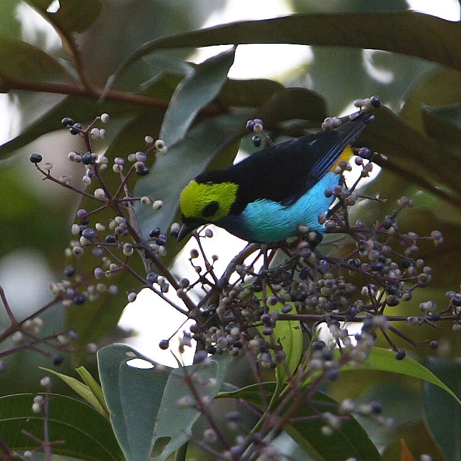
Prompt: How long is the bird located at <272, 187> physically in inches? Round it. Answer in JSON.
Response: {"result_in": 5}

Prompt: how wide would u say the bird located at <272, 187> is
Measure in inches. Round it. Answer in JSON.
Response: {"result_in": 2}

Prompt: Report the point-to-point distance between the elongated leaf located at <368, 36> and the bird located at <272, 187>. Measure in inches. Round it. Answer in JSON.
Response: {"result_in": 4}

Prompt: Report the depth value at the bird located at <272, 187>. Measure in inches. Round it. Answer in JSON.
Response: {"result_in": 25}

